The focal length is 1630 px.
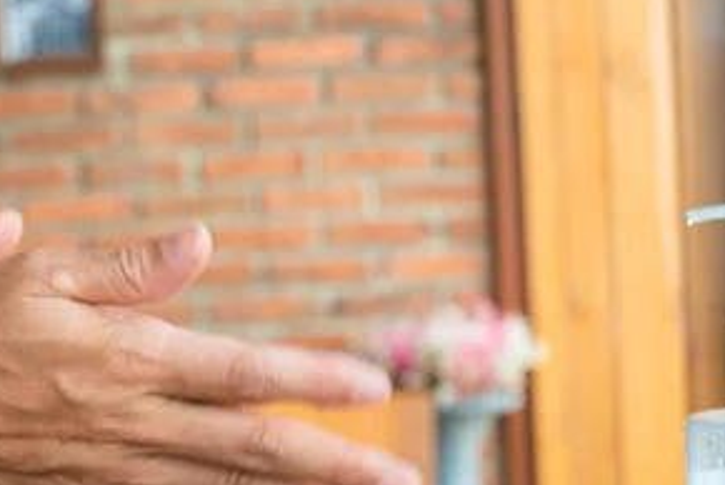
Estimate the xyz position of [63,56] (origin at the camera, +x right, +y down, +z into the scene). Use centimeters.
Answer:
(-65, -41, 352)

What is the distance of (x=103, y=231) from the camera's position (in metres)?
3.54

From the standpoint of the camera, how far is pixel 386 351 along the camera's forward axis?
9.93ft

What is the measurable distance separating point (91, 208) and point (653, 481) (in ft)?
5.28

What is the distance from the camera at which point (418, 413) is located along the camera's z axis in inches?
88.8

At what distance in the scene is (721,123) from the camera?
1.41m

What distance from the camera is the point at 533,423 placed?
11.2 ft

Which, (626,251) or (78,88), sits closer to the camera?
(626,251)

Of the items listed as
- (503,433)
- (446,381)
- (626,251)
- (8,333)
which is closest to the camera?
(8,333)

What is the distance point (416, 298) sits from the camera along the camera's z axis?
11.6 feet

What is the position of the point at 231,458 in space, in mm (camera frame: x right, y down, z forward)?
(-68, 113, 844)

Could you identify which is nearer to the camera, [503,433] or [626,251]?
[626,251]

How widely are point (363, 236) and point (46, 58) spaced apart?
2.60ft

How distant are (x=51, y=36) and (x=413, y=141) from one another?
32.4 inches

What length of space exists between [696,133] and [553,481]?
2.09 m

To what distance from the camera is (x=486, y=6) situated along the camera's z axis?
3.51 meters

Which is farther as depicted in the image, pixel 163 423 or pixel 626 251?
pixel 626 251

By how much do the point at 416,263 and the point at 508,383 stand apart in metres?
0.63

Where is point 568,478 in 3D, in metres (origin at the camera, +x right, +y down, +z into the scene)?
(0.43, 0.49, 3.43)

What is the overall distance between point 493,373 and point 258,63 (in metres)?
0.98

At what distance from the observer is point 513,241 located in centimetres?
350

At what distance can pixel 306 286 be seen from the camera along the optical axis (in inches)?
140

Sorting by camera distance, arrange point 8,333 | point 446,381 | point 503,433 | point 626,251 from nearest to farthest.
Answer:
point 8,333, point 626,251, point 446,381, point 503,433
